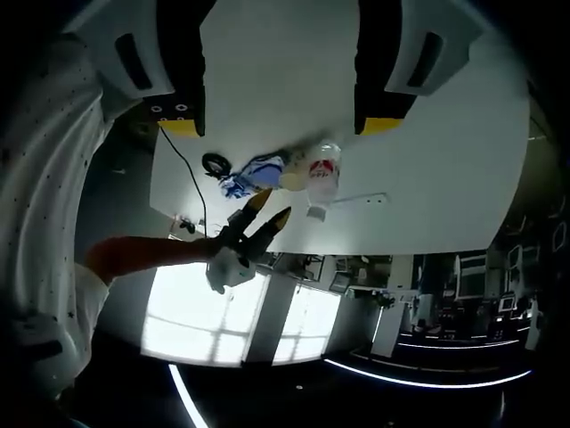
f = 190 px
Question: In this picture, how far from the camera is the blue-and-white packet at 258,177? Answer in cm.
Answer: About 56.2 cm.

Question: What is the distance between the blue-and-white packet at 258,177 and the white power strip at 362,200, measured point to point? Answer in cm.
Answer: About 32.3 cm.

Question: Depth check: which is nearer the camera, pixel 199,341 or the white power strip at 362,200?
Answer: The white power strip at 362,200.

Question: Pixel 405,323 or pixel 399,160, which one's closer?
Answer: Pixel 399,160.

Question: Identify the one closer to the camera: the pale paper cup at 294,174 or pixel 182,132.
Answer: Pixel 182,132.

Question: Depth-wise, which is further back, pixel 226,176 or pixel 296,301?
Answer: Pixel 296,301.

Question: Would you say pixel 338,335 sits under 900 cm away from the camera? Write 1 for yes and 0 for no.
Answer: 1

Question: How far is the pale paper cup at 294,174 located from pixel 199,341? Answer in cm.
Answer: About 289.5 cm.

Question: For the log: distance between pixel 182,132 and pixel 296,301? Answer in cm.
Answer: About 380.0 cm.

